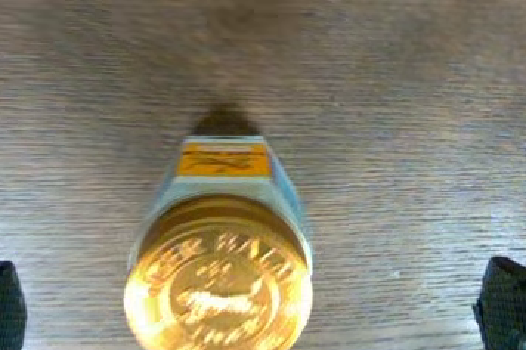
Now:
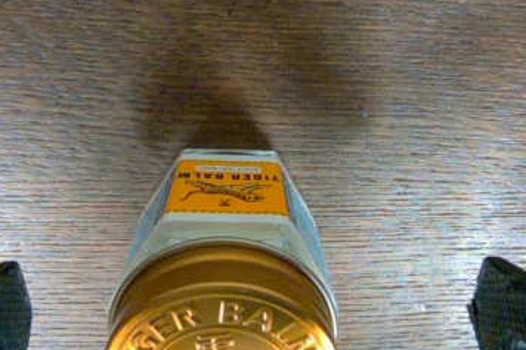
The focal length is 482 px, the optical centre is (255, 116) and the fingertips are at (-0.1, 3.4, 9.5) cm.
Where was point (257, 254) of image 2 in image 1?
[246, 202]
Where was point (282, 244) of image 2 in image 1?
[267, 199]
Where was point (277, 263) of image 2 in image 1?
[261, 208]
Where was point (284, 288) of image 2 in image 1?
[266, 223]
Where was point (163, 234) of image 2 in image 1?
[173, 191]
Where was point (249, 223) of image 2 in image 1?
[239, 183]
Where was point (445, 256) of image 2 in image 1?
[414, 226]
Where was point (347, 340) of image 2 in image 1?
[332, 305]
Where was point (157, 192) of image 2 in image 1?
[166, 172]
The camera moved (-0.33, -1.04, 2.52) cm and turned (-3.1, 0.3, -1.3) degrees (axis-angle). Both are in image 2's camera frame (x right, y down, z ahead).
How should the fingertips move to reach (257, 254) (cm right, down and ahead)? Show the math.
Same point in image 1: (246, 202)
Lens distortion: small
Corrected for the turn = (246, 202) rotated by (3.1, -0.3, 1.3) degrees = (242, 175)
Parallax in y = 175 − 254 = -79 px
Pixels from centre = 175 − 116 = 59 px
Depth = (focal length × move down − pixels from centre × move ahead) / parallax = (482 × (-1.04) − 59 × 2.52) / (-79) = (-501.28 − 148.68) / (-79) = -649.96 / (-79) = 8.2 cm
Right of the camera = (x − centre x) × depth / focal length = (257 − 255) × 8.2 / 482 = 0.0 cm
Down from the camera = (y − centre y) × depth / focal length = (254 − 116) × 8.2 / 482 = 2.3 cm
From the fingertips = (right, down, depth) − fingertips = (0.0, 2.3, 8.2) − (-0.1, 3.4, 9.5) = (0.1, -1.1, -1.3) cm
Would closing now pinch that exact spot? maybe
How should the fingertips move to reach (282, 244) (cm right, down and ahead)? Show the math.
Same point in image 1: (267, 199)
Lens distortion: small
Corrected for the turn = (267, 199) rotated by (3.1, -0.3, 1.3) degrees = (263, 173)
Parallax in y = 173 − 244 = -71 px
Pixels from centre = 173 − 116 = 57 px
Depth = (focal length × move down − pixels from centre × move ahead) / parallax = (482 × (-1.04) − 57 × 2.52) / (-71) = (-501.28 − 143.64) / (-71) = -644.92 / (-71) = 9.1 cm
Right of the camera = (x − centre x) × depth / focal length = (282 − 255) × 9.1 / 482 = 0.5 cm
Down from the camera = (y − centre y) × depth / focal length = (244 − 116) × 9.1 / 482 = 2.4 cm
From the fingertips = (right, down, depth) − fingertips = (0.5, 2.4, 9.1) − (-0.1, 3.4, 9.5) = (0.6, -1.0, -0.4) cm
Would closing now pinch that exact spot? maybe
